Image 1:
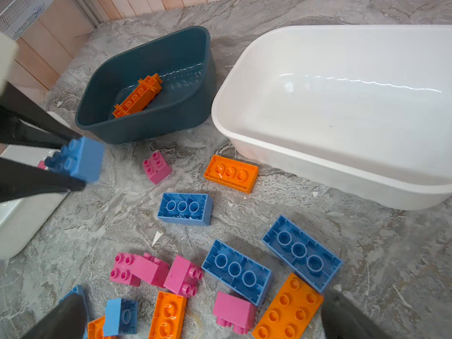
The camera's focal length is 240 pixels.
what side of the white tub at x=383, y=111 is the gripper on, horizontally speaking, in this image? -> Left
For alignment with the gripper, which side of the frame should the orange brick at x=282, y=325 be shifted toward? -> Left
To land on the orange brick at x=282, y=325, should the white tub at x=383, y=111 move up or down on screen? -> Down
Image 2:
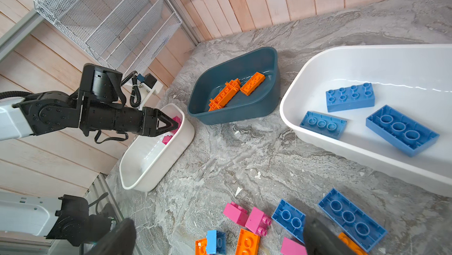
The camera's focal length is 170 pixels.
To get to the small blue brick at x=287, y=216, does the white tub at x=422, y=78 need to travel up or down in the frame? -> Down
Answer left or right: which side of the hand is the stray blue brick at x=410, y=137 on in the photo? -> Right
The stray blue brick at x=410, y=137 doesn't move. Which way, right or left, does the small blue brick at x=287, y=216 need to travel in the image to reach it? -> Right
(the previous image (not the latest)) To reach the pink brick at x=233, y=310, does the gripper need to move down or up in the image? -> Down
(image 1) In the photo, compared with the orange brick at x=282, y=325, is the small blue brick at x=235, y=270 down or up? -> Up
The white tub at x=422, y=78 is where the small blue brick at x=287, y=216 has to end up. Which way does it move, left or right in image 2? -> Right
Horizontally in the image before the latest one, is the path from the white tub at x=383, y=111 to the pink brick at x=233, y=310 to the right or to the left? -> Left
